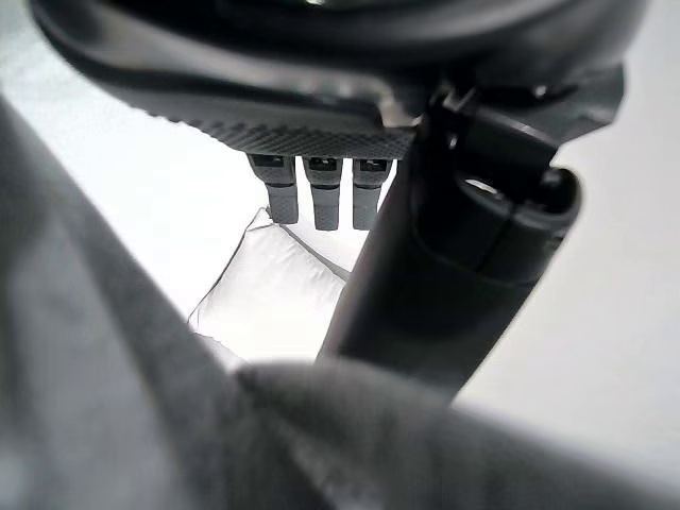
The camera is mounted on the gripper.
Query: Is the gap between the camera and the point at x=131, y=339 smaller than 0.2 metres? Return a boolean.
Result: True
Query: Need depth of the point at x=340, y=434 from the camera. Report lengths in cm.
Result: Approximately 9.0 centimetres
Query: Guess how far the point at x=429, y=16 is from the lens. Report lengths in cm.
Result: Approximately 4.5 centimetres
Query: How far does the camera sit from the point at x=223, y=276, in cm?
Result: Approximately 75.4 centimetres
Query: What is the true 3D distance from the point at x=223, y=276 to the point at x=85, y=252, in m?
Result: Approximately 0.681 metres
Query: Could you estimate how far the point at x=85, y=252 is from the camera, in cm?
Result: Approximately 10.9 centimetres
